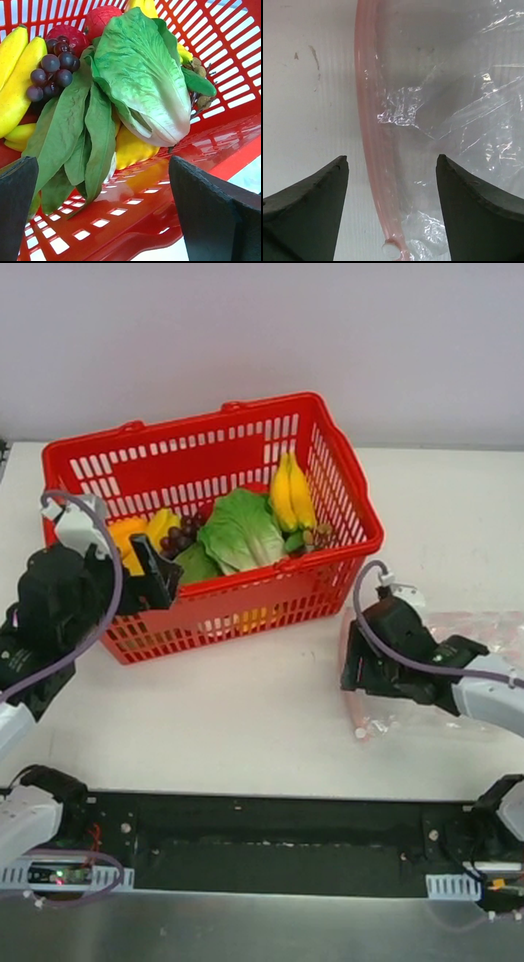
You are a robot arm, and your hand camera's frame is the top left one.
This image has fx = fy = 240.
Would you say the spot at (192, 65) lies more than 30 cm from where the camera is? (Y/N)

Y

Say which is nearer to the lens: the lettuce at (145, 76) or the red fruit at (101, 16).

lettuce

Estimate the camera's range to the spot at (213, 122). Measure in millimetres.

407

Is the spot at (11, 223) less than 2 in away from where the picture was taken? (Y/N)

N

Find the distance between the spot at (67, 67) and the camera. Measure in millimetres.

257

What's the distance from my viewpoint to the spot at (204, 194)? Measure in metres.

0.099

